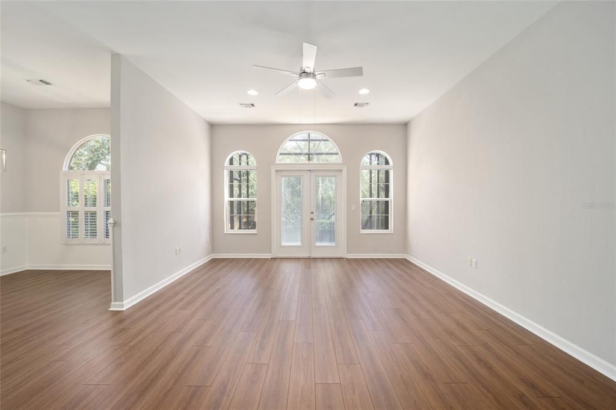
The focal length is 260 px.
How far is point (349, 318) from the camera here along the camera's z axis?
2.82 m

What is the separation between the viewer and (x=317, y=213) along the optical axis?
601 cm

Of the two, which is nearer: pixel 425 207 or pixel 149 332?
pixel 149 332

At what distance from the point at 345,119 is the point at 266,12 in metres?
3.38

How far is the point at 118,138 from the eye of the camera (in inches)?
120

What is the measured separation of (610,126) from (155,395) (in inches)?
147

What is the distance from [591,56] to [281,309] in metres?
3.65

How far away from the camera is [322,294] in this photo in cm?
355

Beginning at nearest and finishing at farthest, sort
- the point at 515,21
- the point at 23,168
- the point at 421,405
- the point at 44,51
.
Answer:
the point at 421,405, the point at 515,21, the point at 44,51, the point at 23,168

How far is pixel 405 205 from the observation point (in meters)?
5.93

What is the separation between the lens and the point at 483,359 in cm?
206

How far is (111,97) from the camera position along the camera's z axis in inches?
121

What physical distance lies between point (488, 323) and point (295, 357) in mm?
2087

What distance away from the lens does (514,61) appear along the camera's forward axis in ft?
9.04

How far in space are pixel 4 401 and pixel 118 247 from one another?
1653 millimetres

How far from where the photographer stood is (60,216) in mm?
4820

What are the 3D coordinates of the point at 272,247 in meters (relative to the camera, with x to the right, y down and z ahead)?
(-0.81, 0.99, 5.93)

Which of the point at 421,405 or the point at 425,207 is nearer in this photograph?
the point at 421,405

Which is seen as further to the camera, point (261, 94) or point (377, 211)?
point (377, 211)

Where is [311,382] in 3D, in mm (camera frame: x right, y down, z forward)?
(23, 1249, 1814)

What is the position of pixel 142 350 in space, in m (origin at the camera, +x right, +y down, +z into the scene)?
(-1.42, 1.25, 2.21)

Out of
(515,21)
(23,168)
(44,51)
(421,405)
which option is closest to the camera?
(421,405)

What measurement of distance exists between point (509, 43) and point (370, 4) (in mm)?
1714
